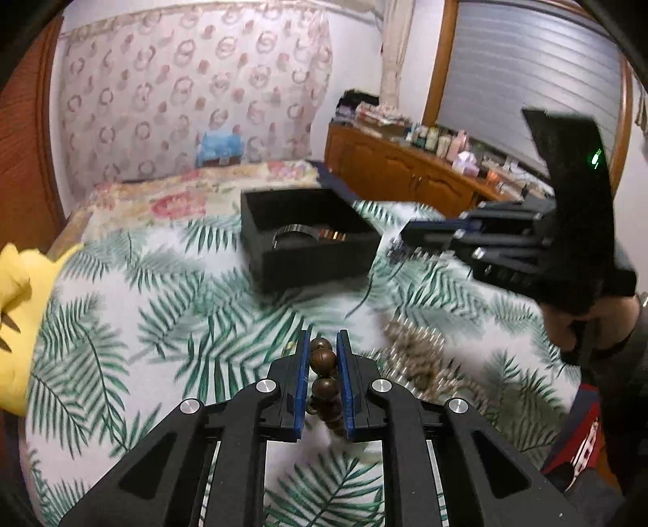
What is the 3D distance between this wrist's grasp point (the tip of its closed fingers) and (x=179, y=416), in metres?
0.09

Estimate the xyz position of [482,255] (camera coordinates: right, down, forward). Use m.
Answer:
(0.090, -0.012, 0.121)

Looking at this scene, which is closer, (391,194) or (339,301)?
(339,301)

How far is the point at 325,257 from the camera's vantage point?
0.792ft

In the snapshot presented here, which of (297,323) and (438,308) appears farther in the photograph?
(438,308)

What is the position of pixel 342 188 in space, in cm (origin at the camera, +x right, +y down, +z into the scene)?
(9.9, -47.2, 128.2)

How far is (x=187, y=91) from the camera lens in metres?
1.28

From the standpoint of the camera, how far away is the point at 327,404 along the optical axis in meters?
0.11

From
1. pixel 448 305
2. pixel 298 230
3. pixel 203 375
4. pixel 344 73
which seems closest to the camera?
pixel 203 375

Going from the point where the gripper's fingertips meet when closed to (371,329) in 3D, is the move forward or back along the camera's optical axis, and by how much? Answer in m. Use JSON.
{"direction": "forward", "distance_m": 0.102}

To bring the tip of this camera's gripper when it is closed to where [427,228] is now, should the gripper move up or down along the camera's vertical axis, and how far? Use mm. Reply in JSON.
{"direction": "up", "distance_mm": 69}

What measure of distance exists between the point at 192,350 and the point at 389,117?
72.04 inches

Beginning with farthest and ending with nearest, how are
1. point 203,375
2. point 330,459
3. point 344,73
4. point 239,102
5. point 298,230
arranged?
point 344,73, point 239,102, point 298,230, point 203,375, point 330,459

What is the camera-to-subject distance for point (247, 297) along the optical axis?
0.24 meters

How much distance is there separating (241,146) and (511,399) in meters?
2.17

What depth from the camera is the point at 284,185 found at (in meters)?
1.21

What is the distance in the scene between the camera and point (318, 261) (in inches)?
9.45

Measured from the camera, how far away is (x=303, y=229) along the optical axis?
335mm

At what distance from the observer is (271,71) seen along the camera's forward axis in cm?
146.6

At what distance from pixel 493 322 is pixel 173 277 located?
1.277 ft

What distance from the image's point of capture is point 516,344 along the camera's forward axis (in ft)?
0.79

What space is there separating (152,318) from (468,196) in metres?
1.38

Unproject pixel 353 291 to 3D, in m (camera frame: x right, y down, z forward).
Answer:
(0.032, 0.016, 0.267)

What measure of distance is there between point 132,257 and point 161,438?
0.950 ft

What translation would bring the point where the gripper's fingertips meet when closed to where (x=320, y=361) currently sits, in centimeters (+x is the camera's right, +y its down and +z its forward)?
(-0.1, 0.5, -1.8)

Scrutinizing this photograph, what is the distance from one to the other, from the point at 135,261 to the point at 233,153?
1.82 meters
